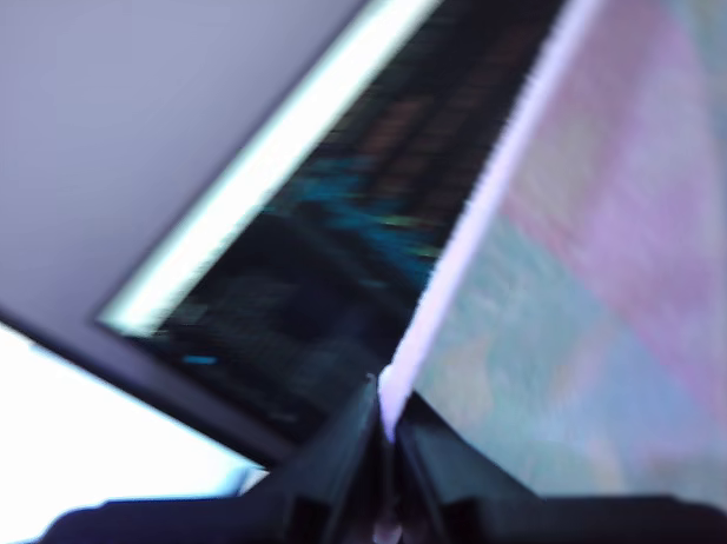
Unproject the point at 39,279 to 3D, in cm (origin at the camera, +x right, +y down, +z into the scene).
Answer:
(-18.7, 0.4, 31.1)

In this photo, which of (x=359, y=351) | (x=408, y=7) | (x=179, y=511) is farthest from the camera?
(x=359, y=351)

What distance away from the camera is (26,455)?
31.5cm

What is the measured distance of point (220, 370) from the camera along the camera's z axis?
0.345 metres

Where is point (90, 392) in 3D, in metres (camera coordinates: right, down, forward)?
(-0.166, 0.073, 0.325)

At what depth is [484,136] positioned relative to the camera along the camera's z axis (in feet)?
1.119

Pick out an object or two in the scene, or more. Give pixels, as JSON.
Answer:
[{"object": "tea towel", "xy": [594, 284]}]

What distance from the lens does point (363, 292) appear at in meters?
0.353

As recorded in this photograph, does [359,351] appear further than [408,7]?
Yes

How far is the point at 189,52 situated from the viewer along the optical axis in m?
0.311

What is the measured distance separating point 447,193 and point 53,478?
0.299 m

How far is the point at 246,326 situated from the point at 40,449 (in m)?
0.139

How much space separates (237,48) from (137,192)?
0.102 metres

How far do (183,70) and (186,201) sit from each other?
76mm

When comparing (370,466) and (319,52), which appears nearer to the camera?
(370,466)

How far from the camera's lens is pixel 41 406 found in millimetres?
316

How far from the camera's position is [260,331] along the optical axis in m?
0.344

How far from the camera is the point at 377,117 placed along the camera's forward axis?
1.057 ft
